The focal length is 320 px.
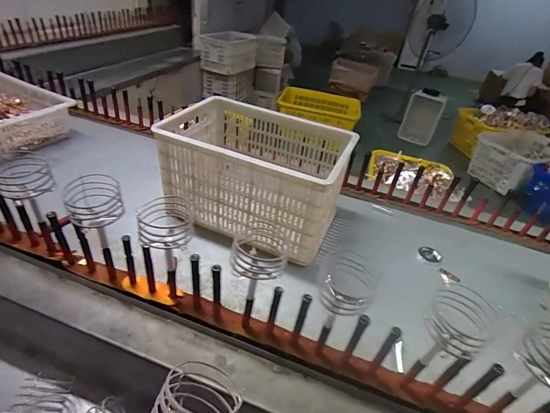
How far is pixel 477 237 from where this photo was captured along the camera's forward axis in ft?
3.145

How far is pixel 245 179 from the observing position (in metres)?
0.764

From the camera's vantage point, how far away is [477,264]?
894 millimetres

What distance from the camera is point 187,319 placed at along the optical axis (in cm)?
65.3

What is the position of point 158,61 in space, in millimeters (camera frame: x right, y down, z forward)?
(-803, -996, 2233)

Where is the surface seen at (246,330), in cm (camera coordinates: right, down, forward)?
(-5.8, 24.9, 65.0)

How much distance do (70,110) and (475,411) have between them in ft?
4.691

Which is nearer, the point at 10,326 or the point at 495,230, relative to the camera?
the point at 10,326

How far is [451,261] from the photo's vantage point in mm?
902

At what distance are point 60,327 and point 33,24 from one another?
1.471 m

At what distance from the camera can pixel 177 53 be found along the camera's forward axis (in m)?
2.347

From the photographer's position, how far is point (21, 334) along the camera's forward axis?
26.96 inches

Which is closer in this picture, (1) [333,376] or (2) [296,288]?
(1) [333,376]

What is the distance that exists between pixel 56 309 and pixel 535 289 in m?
1.139

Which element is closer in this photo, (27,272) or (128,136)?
(27,272)

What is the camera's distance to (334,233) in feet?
3.097

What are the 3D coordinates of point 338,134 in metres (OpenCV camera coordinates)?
(0.176, -0.198, 0.892)

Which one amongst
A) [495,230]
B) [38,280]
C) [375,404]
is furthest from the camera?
[495,230]

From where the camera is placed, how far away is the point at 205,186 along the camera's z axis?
83.7cm

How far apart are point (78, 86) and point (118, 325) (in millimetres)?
1091

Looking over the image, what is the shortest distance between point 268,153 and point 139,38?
1.475 m

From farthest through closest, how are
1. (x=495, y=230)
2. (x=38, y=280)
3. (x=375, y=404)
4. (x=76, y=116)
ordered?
(x=76, y=116) → (x=495, y=230) → (x=38, y=280) → (x=375, y=404)

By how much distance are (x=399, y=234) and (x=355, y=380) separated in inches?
19.48
